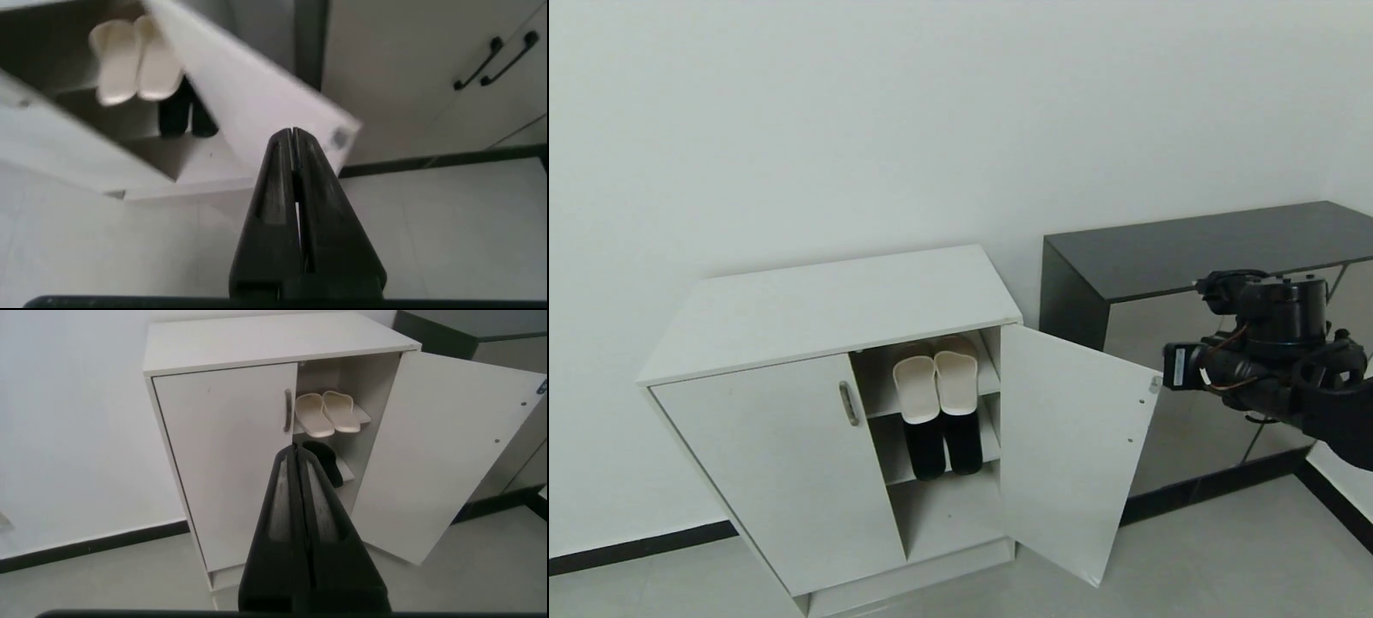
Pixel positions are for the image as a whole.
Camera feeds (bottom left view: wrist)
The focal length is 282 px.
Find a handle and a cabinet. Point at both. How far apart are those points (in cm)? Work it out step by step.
Handle: pixel (289, 408), depth: about 57.1 cm
Cabinet: pixel (256, 341), depth: about 55.6 cm
Offset across the image: about 14.5 cm
Depth offset = 57.1 - 55.6 = 1.5 cm
Total distance = sqrt(offset across the image^2 + depth offset^2) = sqrt(14.5^2 + 1.5^2) = 14.6 cm
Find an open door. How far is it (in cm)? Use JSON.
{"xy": [452, 456], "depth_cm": 68.6}
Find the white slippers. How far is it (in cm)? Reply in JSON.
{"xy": [331, 411], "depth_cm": 76.9}
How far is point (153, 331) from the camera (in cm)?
61.2
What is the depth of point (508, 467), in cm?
108.4
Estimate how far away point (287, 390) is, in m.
0.55
